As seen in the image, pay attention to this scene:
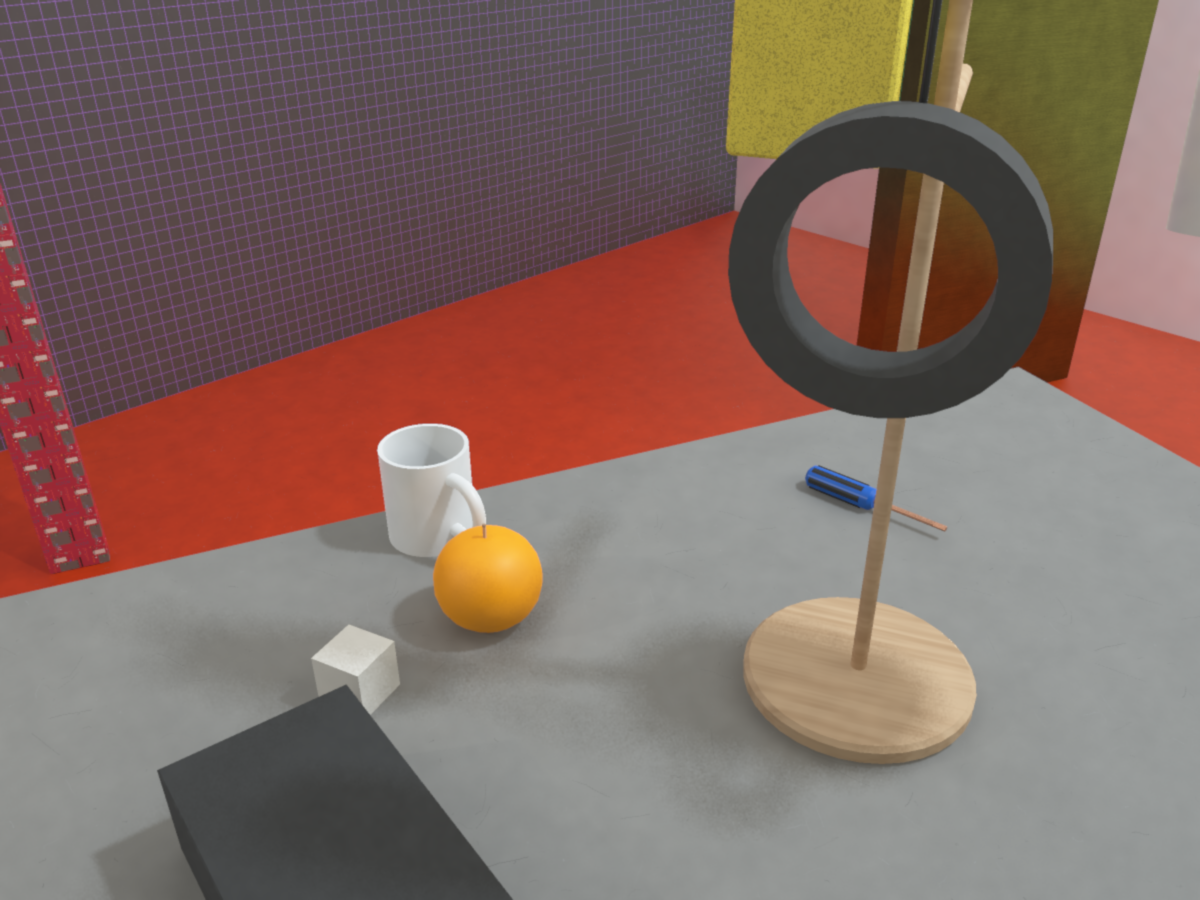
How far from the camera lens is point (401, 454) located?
0.81 metres

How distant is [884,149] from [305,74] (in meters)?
3.02

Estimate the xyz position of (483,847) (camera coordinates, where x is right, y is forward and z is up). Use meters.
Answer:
(-0.062, 0.559, -0.213)

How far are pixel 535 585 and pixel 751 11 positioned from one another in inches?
15.02

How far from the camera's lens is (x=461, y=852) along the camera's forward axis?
0.48 metres

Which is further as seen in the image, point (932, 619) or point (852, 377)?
point (932, 619)

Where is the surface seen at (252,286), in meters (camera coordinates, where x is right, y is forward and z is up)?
(-1.052, 3.159, 0.495)

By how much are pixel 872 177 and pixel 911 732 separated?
3.77m

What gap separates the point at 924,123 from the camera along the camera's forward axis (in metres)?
0.33

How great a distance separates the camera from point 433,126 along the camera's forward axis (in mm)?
3396

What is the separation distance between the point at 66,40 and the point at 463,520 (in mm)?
2408

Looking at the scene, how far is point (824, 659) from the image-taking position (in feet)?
2.18

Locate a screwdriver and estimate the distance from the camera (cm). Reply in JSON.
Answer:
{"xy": [853, 492], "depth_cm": 83.3}

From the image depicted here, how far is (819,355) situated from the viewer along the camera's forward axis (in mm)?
384

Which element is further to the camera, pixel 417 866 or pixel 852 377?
pixel 417 866

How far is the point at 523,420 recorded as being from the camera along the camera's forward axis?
2.96 metres

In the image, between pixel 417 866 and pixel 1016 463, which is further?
pixel 1016 463

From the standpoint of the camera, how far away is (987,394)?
1012 mm
